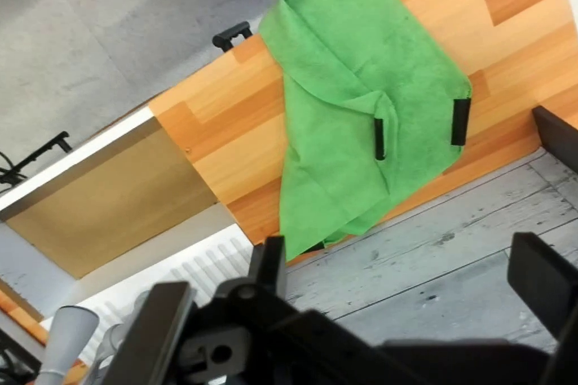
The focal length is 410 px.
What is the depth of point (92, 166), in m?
0.553
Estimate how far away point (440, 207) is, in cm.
46.2
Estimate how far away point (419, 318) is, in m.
0.357
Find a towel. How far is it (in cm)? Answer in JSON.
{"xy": [330, 163], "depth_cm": 45.2}
